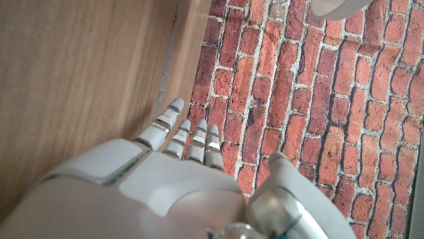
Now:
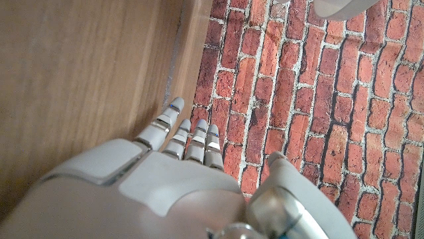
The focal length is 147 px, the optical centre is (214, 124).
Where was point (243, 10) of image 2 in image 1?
[242, 9]
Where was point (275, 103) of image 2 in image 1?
[272, 103]
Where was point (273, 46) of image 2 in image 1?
[271, 46]
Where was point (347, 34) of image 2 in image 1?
[346, 36]
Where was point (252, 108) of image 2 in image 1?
[250, 107]
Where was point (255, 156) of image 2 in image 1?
[251, 155]
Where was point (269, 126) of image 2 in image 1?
[267, 126]
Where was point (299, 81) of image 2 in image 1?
[296, 82]
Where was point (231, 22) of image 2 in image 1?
[230, 20]
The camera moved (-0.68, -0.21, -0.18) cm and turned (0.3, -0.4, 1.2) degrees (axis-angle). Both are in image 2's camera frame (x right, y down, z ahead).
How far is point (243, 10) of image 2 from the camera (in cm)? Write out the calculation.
In image 1: (242, 9)
Lens distortion: small, but non-square pixels can throw off triangulation
Estimated depth ≈ 52.0 cm
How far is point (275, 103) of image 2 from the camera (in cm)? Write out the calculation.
In image 1: (272, 103)
Lens distortion: small
Without the rotation = (272, 103) rotated by (-0.3, 0.4, -1.2) degrees = (273, 103)
Disparity in x = 273 − 275 = -2 px, too small to triangulate
Estimated depth ≈ 52.3 cm
